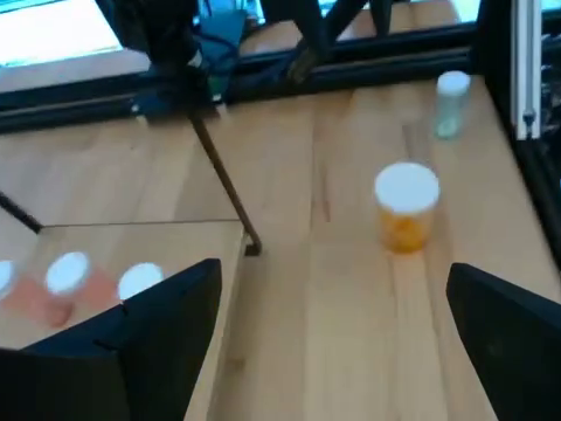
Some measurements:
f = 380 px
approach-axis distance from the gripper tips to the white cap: 15.5 cm
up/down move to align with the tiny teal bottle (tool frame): Up: 3.6 cm
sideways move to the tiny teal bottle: Right: 12.3 cm
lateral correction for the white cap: Right: 6.2 cm
